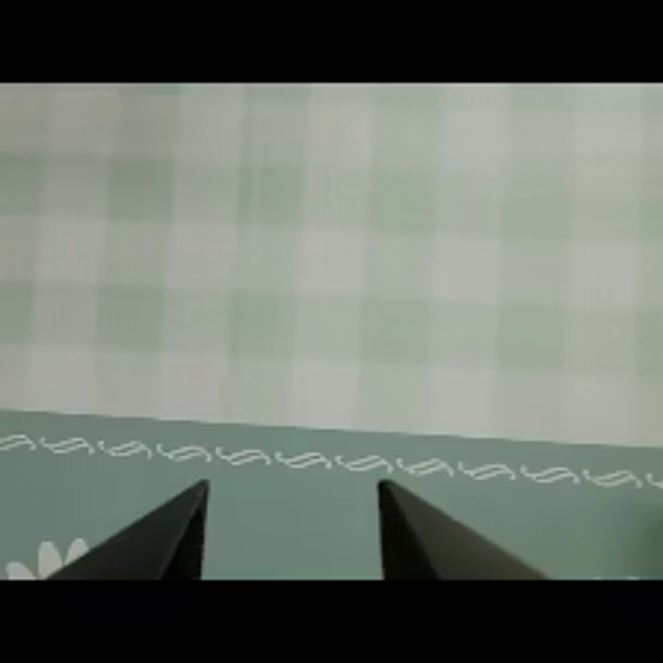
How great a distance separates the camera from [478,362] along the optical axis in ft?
1.31

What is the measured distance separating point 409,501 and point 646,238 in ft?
1.01

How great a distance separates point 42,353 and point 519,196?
0.30m

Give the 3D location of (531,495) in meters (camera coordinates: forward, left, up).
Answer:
(0.391, -0.140, -0.073)

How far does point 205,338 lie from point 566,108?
25.7cm

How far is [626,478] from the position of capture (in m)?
0.39

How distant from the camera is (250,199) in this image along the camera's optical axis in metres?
0.42

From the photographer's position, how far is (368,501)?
395 mm

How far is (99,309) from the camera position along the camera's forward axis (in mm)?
415

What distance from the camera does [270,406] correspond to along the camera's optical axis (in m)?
0.40

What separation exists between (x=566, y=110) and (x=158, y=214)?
25.4cm

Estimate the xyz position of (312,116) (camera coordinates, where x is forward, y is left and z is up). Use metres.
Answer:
(0.419, -0.015, 0.155)

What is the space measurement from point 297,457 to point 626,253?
0.23m

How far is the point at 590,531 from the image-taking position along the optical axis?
387 mm

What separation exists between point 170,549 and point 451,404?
0.28 metres

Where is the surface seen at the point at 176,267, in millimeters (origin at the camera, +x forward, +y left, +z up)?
(416, 68, 62)

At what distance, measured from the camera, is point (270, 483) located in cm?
39.9

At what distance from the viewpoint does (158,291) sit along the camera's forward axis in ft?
1.36
